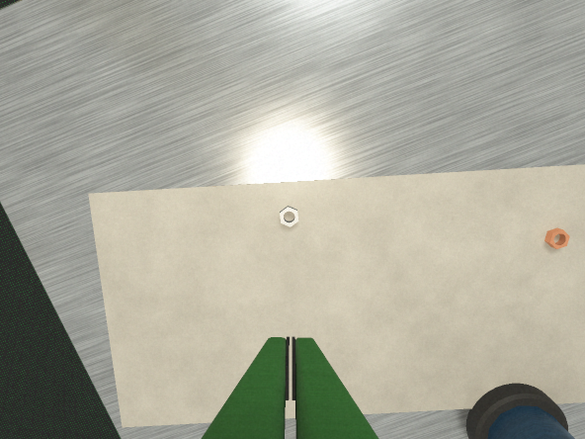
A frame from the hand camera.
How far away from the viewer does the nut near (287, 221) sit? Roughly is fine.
15 inches
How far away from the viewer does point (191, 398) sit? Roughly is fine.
16 inches
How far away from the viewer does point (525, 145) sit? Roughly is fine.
15 inches
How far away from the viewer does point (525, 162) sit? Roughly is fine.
15 inches
